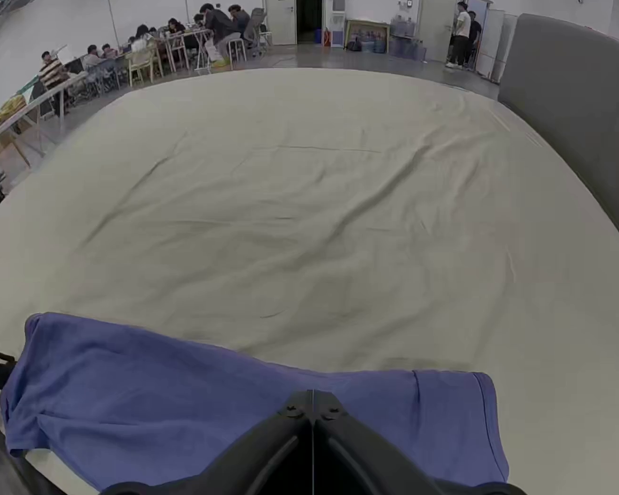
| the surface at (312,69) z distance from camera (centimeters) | 105.1 |
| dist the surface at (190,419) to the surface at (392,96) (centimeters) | 94.2 |
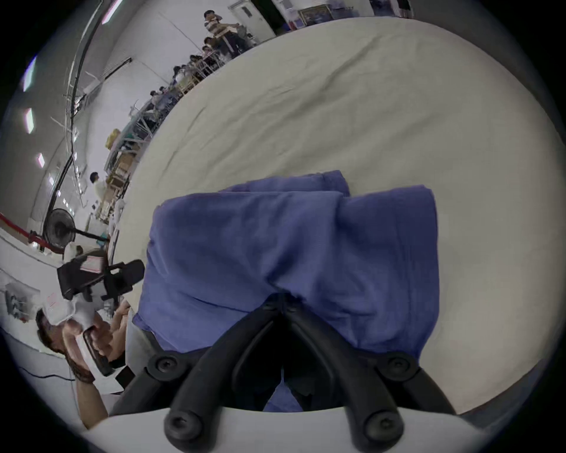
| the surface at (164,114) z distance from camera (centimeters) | 441.6 |
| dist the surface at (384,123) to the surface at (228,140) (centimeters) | 21.0 |
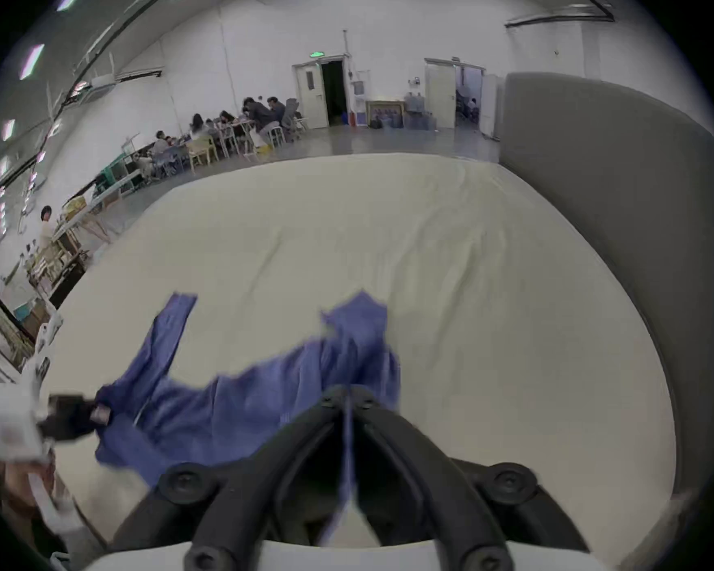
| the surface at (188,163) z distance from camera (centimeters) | 426.7 |
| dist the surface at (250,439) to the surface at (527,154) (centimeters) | 121.8 |
